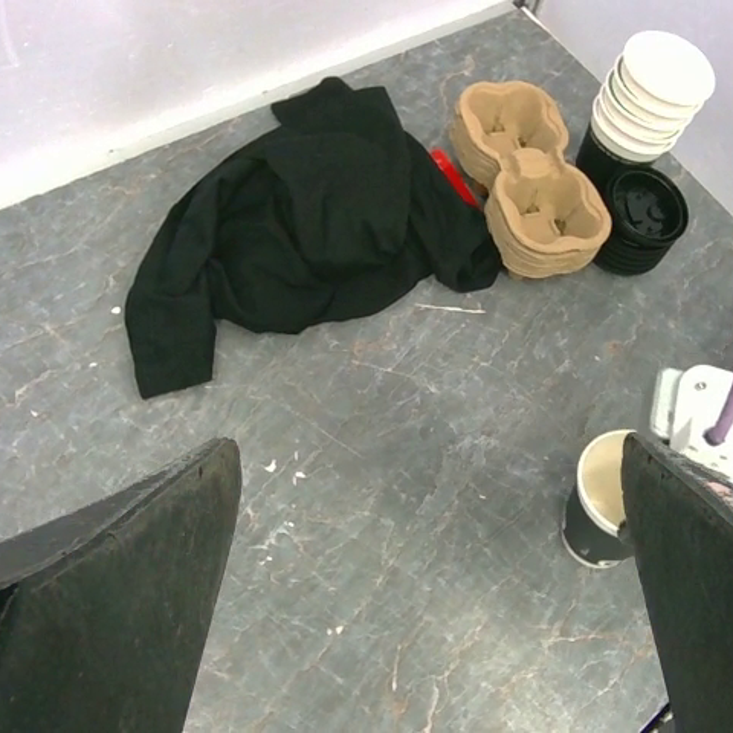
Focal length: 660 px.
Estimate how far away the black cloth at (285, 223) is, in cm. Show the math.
Physical span ≈ 29.7 cm
Opposite edges: (138, 273), (439, 172)
Span in the image = sqrt((439 - 138)^2 + (273 - 172)^2) = 317 px
Distance from the camera = focal length * physical span / span in the image = 660 * 29.7 / 317 = 61.8 cm
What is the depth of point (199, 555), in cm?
12.3
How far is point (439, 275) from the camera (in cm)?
65.0
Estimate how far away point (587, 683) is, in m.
0.535
